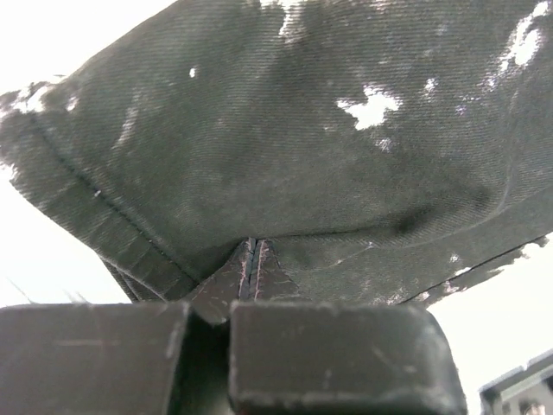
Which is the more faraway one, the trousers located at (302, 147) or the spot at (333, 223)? The spot at (333, 223)
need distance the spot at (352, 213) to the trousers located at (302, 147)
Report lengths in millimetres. 41mm
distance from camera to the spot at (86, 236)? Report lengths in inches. 4.8in
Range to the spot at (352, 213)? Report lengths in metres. 0.152m
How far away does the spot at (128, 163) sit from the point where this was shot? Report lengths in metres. 0.120m
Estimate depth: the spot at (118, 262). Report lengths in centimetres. 13.2cm
